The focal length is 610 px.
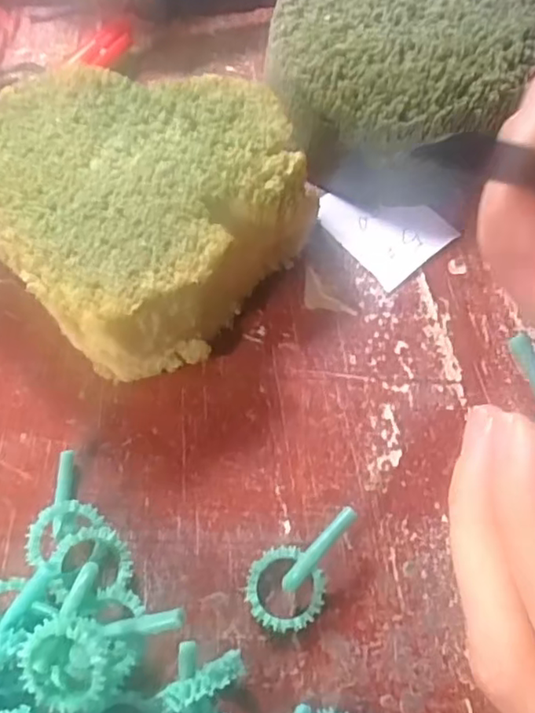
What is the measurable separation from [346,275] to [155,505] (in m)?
0.100

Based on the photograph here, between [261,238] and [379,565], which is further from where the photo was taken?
[261,238]

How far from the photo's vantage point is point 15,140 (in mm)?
194

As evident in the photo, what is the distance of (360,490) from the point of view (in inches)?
7.24

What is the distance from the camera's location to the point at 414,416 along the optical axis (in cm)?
19.3

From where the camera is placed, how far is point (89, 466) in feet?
0.625

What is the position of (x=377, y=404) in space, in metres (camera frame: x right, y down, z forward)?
(0.035, 0.015, 0.196)

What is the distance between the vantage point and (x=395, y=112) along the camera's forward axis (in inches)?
7.85

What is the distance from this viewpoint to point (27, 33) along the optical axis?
0.915 ft

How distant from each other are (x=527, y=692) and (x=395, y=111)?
16.7 centimetres

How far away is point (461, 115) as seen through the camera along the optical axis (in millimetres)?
198

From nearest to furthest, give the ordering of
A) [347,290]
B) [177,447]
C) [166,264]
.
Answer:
1. [166,264]
2. [177,447]
3. [347,290]

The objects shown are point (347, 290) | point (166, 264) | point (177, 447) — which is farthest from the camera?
point (347, 290)

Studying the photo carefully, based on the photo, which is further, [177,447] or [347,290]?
[347,290]

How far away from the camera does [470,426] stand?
0.128m

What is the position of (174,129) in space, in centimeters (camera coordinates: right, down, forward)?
(-3.0, -7.4, 19.7)

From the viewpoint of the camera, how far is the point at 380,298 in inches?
8.38

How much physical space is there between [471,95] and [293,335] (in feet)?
0.326

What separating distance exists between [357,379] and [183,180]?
0.083 meters

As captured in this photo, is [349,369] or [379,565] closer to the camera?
[379,565]

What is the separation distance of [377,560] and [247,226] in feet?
0.348

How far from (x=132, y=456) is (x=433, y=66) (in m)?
0.160

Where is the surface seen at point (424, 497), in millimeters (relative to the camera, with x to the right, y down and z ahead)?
(46, 41, 181)
